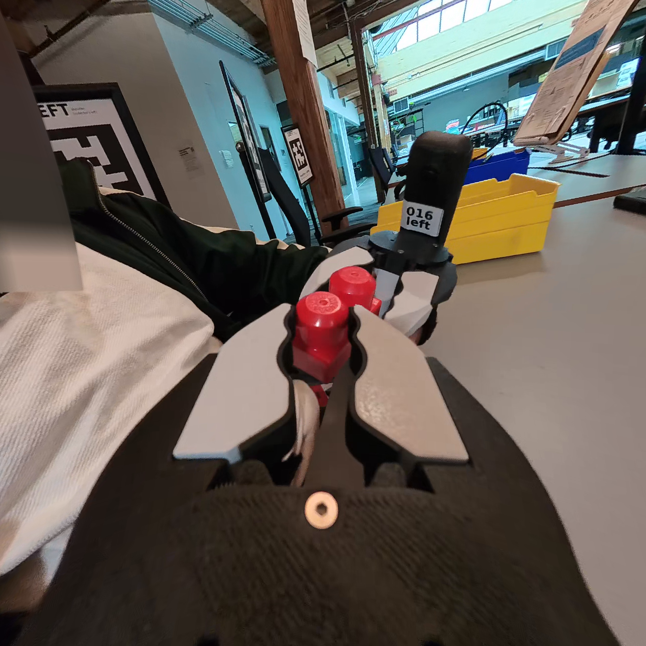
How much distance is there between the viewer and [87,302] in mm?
264

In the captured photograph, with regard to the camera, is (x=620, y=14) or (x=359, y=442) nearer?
(x=359, y=442)

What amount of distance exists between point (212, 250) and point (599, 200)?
80.5cm

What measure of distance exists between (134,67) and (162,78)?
1.072ft

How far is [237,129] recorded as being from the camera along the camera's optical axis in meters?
4.270

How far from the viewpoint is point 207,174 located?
146.34 inches

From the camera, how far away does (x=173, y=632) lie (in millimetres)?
38

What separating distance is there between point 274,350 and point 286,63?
2040 mm

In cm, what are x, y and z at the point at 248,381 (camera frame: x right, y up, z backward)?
(-2.3, -1.8, -8.3)

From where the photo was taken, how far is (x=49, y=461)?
199 millimetres

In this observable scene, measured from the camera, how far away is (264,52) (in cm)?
462.6

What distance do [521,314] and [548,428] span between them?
0.170 metres

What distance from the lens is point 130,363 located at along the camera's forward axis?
24.9cm

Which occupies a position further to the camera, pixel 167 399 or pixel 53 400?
pixel 53 400

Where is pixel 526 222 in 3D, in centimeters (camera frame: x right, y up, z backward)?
(32.0, 15.9, -42.7)

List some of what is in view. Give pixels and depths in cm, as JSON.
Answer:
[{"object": "grey table", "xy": [559, 349], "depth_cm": 26.9}, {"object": "red block", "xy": [323, 332], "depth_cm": 12.9}]

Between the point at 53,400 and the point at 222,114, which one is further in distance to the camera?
the point at 222,114

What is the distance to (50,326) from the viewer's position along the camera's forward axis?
221mm
